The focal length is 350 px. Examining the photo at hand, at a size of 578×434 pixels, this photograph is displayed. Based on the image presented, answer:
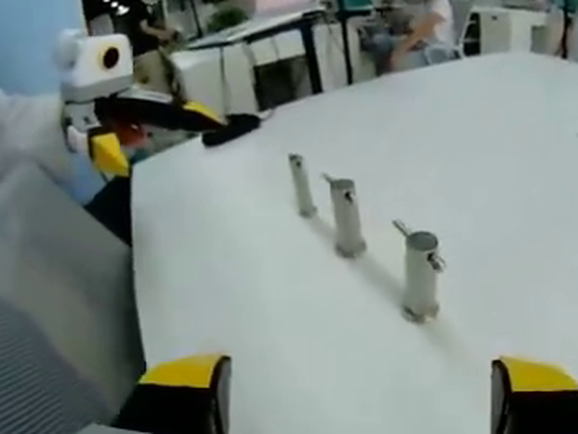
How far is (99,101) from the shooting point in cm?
29.3

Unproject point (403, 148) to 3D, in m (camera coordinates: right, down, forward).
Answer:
(0.146, -0.089, 0.427)

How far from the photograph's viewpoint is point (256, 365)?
0.220 meters

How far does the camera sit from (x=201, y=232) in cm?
36.8

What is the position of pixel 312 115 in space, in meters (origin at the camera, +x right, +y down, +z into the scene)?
(0.039, -0.179, 0.599)

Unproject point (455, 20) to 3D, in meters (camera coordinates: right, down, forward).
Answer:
(1.077, -1.345, 1.882)

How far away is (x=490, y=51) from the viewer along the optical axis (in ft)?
9.068

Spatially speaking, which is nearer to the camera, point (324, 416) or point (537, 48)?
point (324, 416)

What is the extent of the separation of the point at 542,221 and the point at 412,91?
1.460ft

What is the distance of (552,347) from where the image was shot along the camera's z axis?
0.539 feet

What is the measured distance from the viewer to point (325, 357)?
8.41 inches

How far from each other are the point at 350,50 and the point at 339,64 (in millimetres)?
150

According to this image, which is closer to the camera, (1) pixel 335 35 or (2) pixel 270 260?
(2) pixel 270 260

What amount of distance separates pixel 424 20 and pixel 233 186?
2.096 m

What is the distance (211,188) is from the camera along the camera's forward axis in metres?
0.449

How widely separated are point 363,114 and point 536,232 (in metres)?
0.374

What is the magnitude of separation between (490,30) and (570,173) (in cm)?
336.4

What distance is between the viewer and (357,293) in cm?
25.2

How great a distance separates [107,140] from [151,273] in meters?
0.135

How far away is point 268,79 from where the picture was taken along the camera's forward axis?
2450mm

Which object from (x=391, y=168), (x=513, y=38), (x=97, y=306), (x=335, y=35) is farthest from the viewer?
(x=513, y=38)

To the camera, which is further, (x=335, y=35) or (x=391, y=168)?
(x=335, y=35)

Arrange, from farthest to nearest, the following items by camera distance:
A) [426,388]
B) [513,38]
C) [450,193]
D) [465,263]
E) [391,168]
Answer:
[513,38] → [391,168] → [450,193] → [465,263] → [426,388]
